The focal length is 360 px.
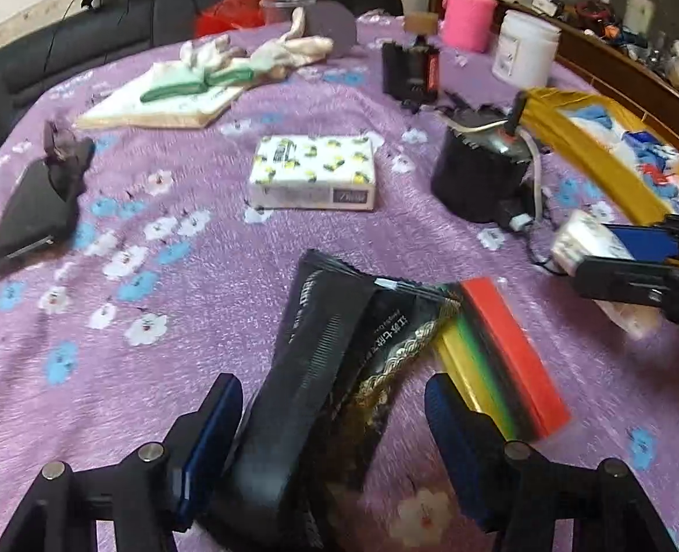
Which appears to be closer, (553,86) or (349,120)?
(349,120)

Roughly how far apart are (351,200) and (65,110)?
16.53 inches

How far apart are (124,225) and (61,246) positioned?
4.9cm

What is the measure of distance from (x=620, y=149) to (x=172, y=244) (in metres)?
0.389

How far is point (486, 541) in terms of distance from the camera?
0.103m

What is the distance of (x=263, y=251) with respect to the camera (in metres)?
0.191

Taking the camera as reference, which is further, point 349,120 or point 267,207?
point 349,120

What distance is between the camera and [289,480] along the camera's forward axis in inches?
3.27

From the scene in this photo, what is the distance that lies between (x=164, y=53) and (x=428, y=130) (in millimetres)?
449

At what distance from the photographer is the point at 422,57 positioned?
282 millimetres

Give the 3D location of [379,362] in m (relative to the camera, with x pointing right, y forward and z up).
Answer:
(0.016, 0.139, -0.034)

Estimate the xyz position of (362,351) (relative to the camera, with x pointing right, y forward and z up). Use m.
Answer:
(0.008, 0.127, -0.027)

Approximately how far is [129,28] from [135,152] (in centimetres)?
119.0

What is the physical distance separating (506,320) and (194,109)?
305 mm

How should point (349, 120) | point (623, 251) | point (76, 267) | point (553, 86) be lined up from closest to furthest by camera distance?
point (623, 251) → point (76, 267) → point (349, 120) → point (553, 86)

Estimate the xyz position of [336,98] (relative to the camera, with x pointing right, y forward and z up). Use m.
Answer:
(-0.002, 0.295, 0.160)

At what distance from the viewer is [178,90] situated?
0.311m

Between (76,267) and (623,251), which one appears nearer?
(623,251)

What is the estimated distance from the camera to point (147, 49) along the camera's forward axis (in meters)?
0.988

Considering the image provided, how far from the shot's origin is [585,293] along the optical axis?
127 mm

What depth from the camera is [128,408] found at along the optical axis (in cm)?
12.9

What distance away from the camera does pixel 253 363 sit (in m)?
0.149

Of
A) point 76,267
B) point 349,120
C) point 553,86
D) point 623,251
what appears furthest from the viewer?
point 553,86
